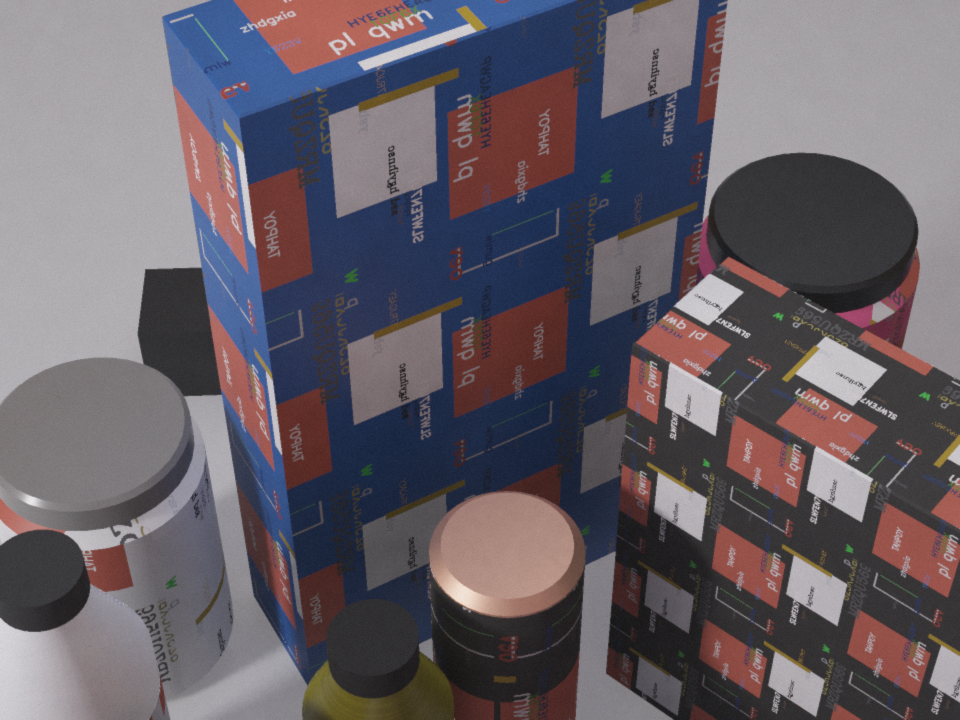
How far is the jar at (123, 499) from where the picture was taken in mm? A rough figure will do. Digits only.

641

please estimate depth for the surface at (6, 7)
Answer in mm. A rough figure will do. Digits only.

1054

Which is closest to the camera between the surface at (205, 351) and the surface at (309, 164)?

surface at (309, 164)

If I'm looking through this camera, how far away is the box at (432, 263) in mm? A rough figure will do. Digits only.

602

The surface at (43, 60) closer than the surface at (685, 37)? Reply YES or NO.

NO.

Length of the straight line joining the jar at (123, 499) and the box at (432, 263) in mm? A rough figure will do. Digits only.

141

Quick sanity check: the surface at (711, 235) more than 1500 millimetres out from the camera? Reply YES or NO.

NO.

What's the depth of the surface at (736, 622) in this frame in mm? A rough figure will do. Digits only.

654

